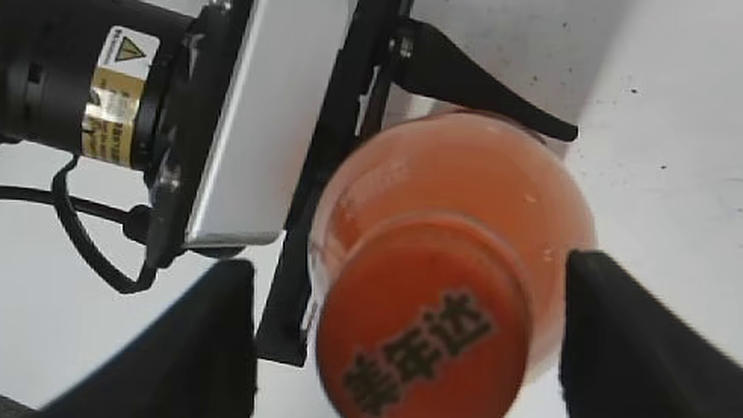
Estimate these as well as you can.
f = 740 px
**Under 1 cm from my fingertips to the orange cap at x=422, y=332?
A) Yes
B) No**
B)

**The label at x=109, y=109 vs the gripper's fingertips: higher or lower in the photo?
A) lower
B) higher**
B)

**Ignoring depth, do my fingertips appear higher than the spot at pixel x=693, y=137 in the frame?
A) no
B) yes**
A)

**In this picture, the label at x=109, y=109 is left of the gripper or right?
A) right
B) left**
B)

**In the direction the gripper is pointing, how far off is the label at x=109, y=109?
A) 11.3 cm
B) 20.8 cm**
A)

